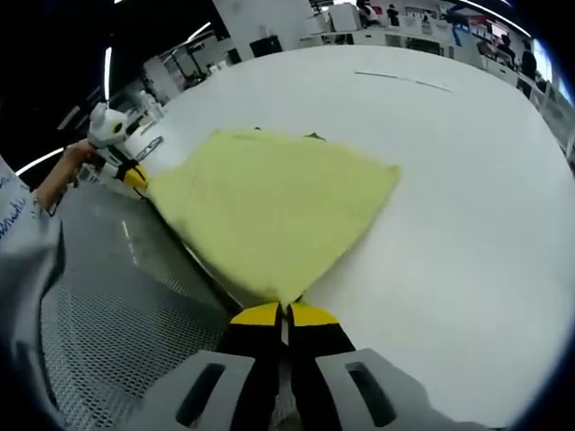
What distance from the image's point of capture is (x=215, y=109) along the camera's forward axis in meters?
0.528

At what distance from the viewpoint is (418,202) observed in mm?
169

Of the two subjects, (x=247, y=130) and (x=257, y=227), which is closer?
(x=257, y=227)

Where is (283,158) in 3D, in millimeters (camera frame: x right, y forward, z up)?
(-5, 253, 75)

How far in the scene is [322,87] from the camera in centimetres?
39.6

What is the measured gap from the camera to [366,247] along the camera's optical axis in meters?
0.164

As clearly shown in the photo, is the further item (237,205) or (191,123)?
(191,123)

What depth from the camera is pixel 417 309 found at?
0.118 metres

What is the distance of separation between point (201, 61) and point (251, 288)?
642.1 centimetres

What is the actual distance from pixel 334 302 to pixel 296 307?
0.180 feet

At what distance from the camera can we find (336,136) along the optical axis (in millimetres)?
266

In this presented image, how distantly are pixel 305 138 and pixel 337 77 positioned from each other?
1.056 feet

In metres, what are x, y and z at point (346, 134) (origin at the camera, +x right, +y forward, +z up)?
(0.086, 0.262, 0.119)

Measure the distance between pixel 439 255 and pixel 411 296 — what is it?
4.6cm

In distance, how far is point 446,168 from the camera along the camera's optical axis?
178 mm

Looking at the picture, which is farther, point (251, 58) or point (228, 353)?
point (251, 58)

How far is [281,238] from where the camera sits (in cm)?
18.4

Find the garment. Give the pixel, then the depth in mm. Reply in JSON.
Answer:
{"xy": [270, 204], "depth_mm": 213}
